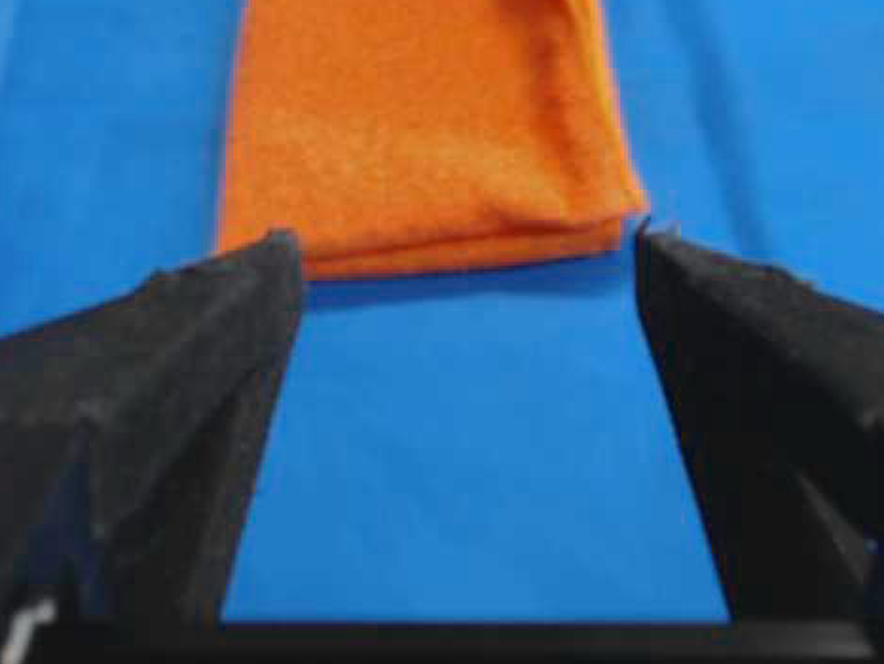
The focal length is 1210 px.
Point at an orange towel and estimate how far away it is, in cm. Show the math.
Location: (423, 120)
Opposite edges: (228, 126), (613, 88)
Size in the image = √((613 − 228)² + (126 − 88)²) = 387 px
Actual size ≈ 14.3 cm
Distance = focal length × actual size / size in the image = 1210 × 14.3 / 387 = 44.7 cm
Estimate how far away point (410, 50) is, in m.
0.463
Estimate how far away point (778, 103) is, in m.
0.438
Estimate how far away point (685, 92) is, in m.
0.445
